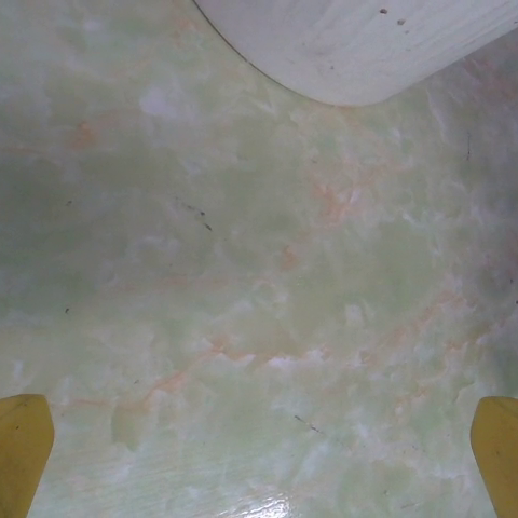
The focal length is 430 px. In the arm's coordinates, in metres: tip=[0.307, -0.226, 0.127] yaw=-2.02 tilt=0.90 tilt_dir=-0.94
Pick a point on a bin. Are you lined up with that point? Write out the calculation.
Bin: at (376, 43)
Going straight down, the gripper lands at: (136, 377)
Error right in the picture ≈ 0.095 m
Error up in the picture ≈ 0.170 m
Picture right, in the arm's axes = (cos(yaw), sin(yaw)) = (cos(-2.02), sin(-2.02)) = (-0.434, -0.901)
Picture up, in the arm's axes = (-sin(yaw), cos(yaw)) = (0.901, -0.434)
Move = error right × picture right + error up × picture up = 0.095 × (-0.434, -0.901) + 0.170 × (0.901, -0.434) = (0.112, -0.159) m
Goal = tip + move = (0.307, -0.226) + (0.112, -0.159) = (0.419, -0.385) m
Distance to move = √(0.112² + (-0.159)²) = 0.194 m
Lined up (within 0.02 m)? 0.194 ≥ 0.02, so no
